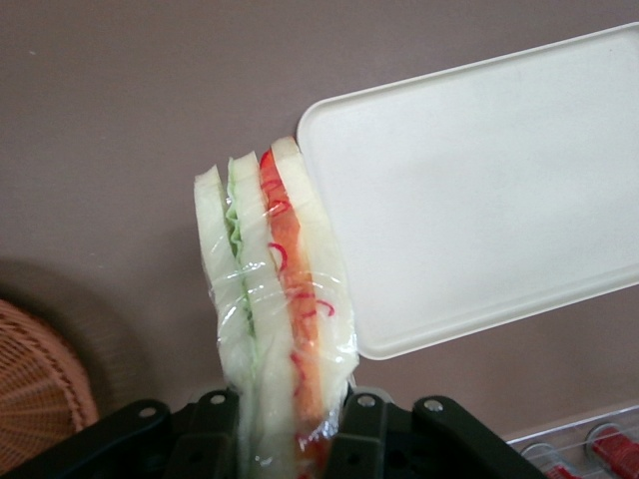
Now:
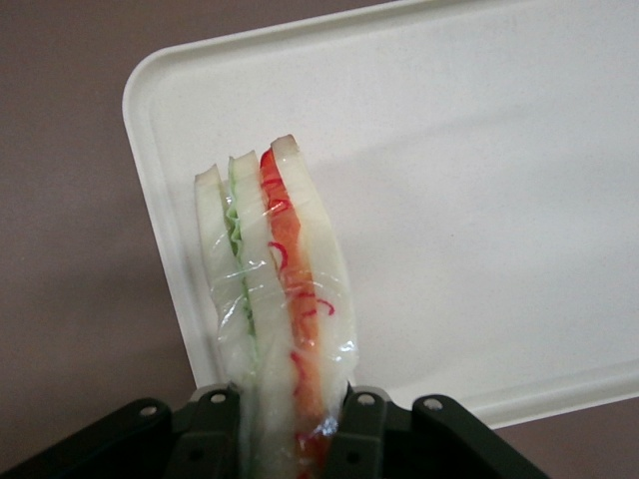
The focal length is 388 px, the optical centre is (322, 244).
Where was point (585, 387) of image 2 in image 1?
[567, 295]
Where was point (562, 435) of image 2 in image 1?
[554, 326]
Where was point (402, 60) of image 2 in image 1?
[455, 100]
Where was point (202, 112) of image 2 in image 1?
[338, 135]
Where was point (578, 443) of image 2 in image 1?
[563, 330]
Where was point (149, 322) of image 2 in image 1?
hidden
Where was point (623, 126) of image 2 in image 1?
[584, 134]
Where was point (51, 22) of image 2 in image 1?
[248, 85]
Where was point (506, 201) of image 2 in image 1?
[517, 182]
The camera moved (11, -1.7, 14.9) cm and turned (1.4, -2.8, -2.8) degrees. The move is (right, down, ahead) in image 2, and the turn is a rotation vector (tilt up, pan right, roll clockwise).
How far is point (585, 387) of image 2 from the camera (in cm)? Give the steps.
Same point in image 1: (567, 295)
Lens distortion: small
With the camera's turn undone = (567, 295) rotated by (-1.4, 2.8, 2.8) degrees = (592, 319)
Shift in y = 319 - 387 = -68 px
Pixels from centre = 319 - 244 = 75 px
Depth = (focal length * move down - pixels from centre * move ahead) / shift = (388 * (-1.7) - 75 * 14.9) / (-68) = (-659.6 - 1117.5) / (-68) = -1777.1 / (-68) = 26.1 cm
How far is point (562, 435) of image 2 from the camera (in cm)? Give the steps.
Same point in image 1: (554, 326)
Lens distortion: small
With the camera's turn undone = (554, 326) rotated by (-1.4, 2.8, 2.8) degrees = (577, 351)
Shift in y = 351 - 435 = -84 px
Pixels from centre = 351 - 244 = 107 px
Depth = (focal length * move down - pixels from centre * move ahead) / shift = (388 * (-1.7) - 107 * 14.9) / (-84) = (-659.6 - 1594.3) / (-84) = -2253.9 / (-84) = 26.8 cm
